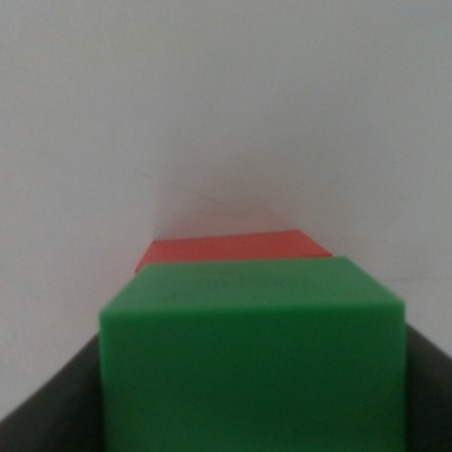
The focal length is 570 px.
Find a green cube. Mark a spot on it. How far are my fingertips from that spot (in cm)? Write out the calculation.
Where the fingertips would meet: at (258, 374), depth ≈ 11.9 cm
Green cube: at (252, 345), depth ≈ 9.5 cm
Ahead = object depth - fingertip depth = 9.5 - 11.9 = -2.4 cm
Right of the fingertips ≈ -0.2 cm
Down from the fingertips ≈ -1.1 cm
Total distance = sqrt(ahead^2 + right^2 + down^2) = sqrt((-2.4)^2 + (-0.2)^2 + (-1.1)^2) = 2.6 cm
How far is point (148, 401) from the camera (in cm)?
9.4
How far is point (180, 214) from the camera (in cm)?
18.5
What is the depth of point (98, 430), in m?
0.093
